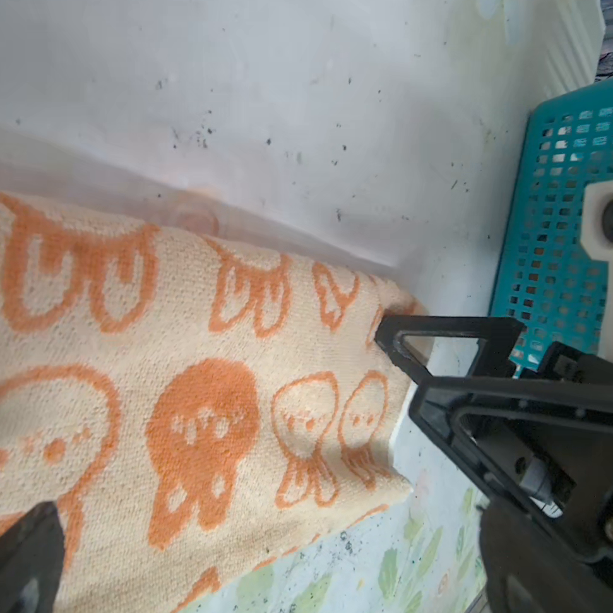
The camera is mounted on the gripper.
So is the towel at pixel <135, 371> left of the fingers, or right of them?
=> I'm going with left.
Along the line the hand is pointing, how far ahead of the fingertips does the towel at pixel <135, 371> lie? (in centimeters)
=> 4.7 cm ahead.
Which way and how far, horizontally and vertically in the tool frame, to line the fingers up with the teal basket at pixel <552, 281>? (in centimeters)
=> It's 23.7 cm right and 6.9 cm down in the gripper's frame.
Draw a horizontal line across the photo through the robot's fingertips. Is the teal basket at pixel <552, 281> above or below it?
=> The teal basket at pixel <552, 281> appears above the robot's fingertips in the photo.
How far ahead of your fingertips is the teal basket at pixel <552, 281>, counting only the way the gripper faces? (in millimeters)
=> Roughly 256 mm ahead of the tips.
